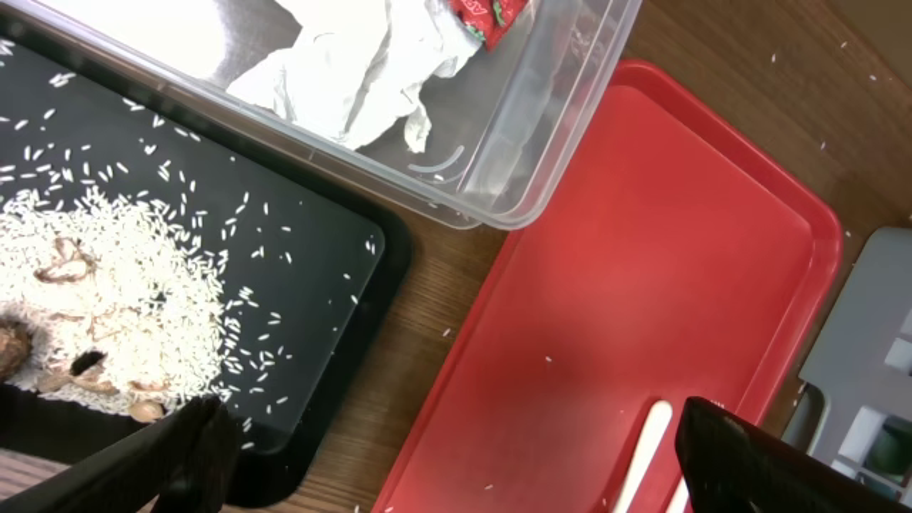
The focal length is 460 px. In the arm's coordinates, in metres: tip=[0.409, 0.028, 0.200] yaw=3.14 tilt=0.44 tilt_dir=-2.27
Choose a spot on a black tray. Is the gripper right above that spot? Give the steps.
Black tray: at (349, 240)
Where the gripper would land: (359, 271)
Error right in the image ≈ -0.006 m
Error up in the image ≈ 0.020 m
Image right, in the arm's axes = (cos(yaw), sin(yaw)) = (cos(3.14), sin(3.14)) = (-1.000, 0.002)
Image up, in the arm's axes = (-sin(yaw), cos(yaw)) = (-0.002, -1.000)
Move = error right × image right + error up × image up = -0.006 × (-1.000, 0.002) + 0.020 × (-0.002, -1.000) = (0.006, -0.020) m
Target = tip + move = (0.409, 0.028) + (0.006, -0.020) = (0.415, 0.008) m
Length of the move = √(0.006² + (-0.020)²) = 0.021 m
Lined up (within 0.02 m)? 0.021 ≥ 0.02, so no
